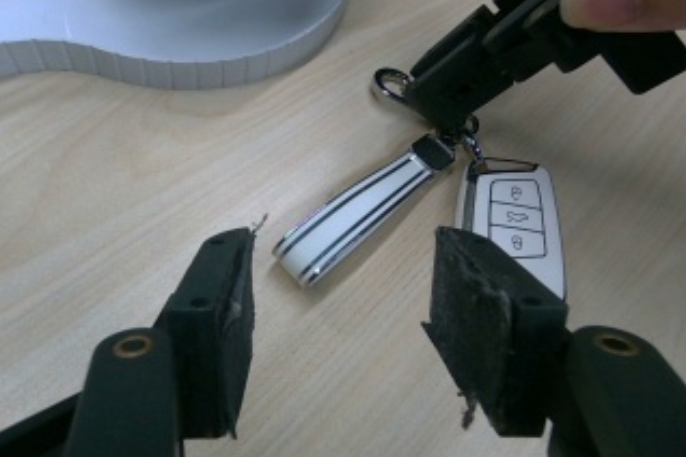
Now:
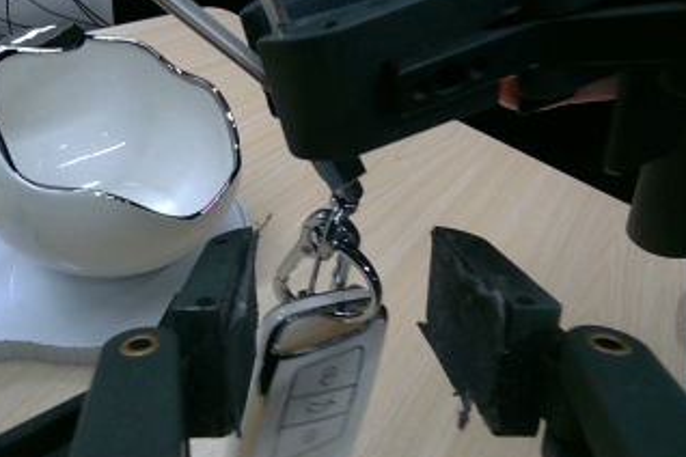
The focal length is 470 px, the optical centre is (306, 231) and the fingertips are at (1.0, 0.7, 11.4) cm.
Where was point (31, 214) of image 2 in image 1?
out of view
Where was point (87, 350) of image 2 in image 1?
[158, 65]
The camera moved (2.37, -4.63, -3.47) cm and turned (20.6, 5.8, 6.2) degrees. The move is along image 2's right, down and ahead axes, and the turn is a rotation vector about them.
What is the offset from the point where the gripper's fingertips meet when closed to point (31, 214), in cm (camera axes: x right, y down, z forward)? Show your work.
In image 1: out of view, so can't triangulate
Depth by eye ~ 18.8 cm
Right of the camera = (x - centre x) * depth / focal length = (31 - 306) * 18.8 / 470 = -11.0 cm
Down from the camera = (y - centre y) * depth / focal length = (214 - 231) * 18.8 / 470 = -0.7 cm
Offset = (right, down, depth) - fingertips = (-11.0, -0.7, 18.8) - (1.0, 0.7, 11.4) = (-12.0, -1.4, 7.4) cm
Between the fingers? no
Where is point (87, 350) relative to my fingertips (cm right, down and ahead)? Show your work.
In image 1: (158, 65)
Lens distortion: small
Without the rotation = (158, 65) rotated by (-20.6, -5.8, -6.2) degrees = (105, 256)
Shift in y = 256 - 350 = -94 px
Pixels from centre = 256 - 231 = 25 px
Depth = (focal length * move down - pixels from centre * move ahead) / shift = (470 * (-4.63) - 25 * (-3.47)) / (-94) = (-2176.1 - (-86.75)) / (-94) = -2089.35 / (-94) = 22.2 cm
Right of the camera = (x - centre x) * depth / focal length = (87 - 306) * 22.2 / 470 = -10.3 cm
Down from the camera = (y - centre y) * depth / focal length = (350 - 231) * 22.2 / 470 = 5.6 cm
Offset = (right, down, depth) - fingertips = (-10.3, 5.6, 22.2) - (1.0, 0.7, 11.4) = (-11.3, 4.9, 10.8) cm
Between the fingers? no
